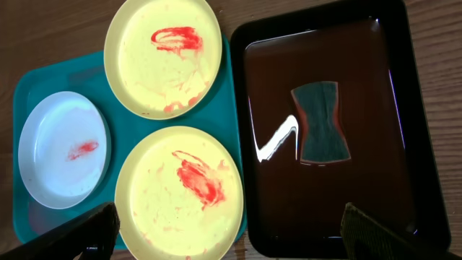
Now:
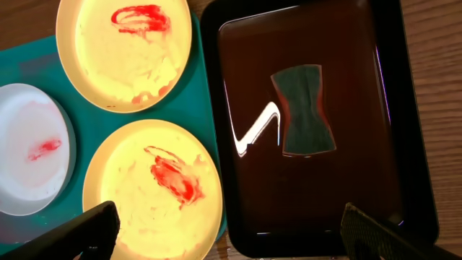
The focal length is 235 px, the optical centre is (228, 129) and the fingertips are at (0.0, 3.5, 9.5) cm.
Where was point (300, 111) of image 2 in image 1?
[317, 123]
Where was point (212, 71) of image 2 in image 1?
[238, 84]
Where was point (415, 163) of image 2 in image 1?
[426, 175]
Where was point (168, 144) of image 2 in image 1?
[194, 149]
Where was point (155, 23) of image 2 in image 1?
[189, 42]
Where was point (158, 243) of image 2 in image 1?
[180, 241]
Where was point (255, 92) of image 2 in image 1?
[276, 104]
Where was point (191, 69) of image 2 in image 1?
[219, 83]
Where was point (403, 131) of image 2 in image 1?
[414, 144]
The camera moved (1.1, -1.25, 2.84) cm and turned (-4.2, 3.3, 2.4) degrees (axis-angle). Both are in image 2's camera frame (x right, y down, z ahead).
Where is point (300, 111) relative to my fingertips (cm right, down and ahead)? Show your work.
Same point in image 1: (317, 123)
Lens distortion: small
Without the rotation = (317, 123) rotated by (4.2, -3.3, -2.4) degrees = (302, 103)
Parallax in y = 103 − 111 = -8 px, too small to triangulate
Estimated depth ≈ 25.9 cm
Right of the camera = (x − centre x) × depth ÷ focal length = (300 − 228) × 25.9 ÷ 235 = 7.9 cm
Down from the camera = (y − centre y) × depth ÷ focal length = (111 − 129) × 25.9 ÷ 235 = -2.0 cm
From the fingertips = (right, down, depth) − fingertips = (7.9, -2.0, 25.9) − (0.0, 3.5, 9.5) = (7.9, -5.5, 16.4) cm
Is that point where the fingertips would close? no
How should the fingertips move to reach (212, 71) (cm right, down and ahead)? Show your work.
Same point in image 1: (238, 84)
Lens distortion: small
Without the rotation = (238, 84) rotated by (4.2, -3.3, -2.4) degrees = (222, 66)
Parallax in x = 222 − 212 = 10 px
Pixels from centre = 222 − 228 = -6 px
Depth = (focal length × move right − pixels from centre × move ahead) ÷ parallax = (235 × 1.1 − (-6) × 2.84) ÷ 10 = (258.5 − (-17.04)) ÷ 10 = 275.54 ÷ 10 = 27.6 cm
Right of the camera = (x − centre x) × depth ÷ focal length = (212 − 228) × 27.6 ÷ 235 = -1.9 cm
Down from the camera = (y − centre y) × depth ÷ focal length = (71 − 129) × 27.6 ÷ 235 = -6.8 cm
From the fingertips = (right, down, depth) − fingertips = (-1.9, -6.8, 27.6) − (0.0, 3.5, 9.5) = (-1.9, -10.3, 18.1) cm
Is that point where the fingertips would close? no
